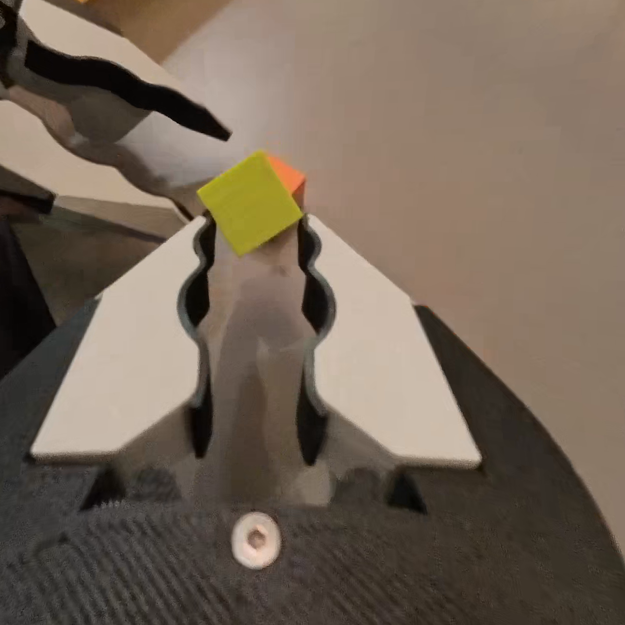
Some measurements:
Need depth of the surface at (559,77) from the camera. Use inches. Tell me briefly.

Depth: 9.8 inches.

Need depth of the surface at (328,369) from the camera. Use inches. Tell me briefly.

Depth: 3.2 inches.

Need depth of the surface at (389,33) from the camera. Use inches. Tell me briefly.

Depth: 9.9 inches.

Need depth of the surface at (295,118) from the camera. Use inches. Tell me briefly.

Depth: 9.0 inches.

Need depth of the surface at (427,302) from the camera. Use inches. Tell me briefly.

Depth: 8.1 inches.

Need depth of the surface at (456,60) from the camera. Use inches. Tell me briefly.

Depth: 9.8 inches.

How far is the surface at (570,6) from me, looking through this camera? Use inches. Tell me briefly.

10.5 inches or so.

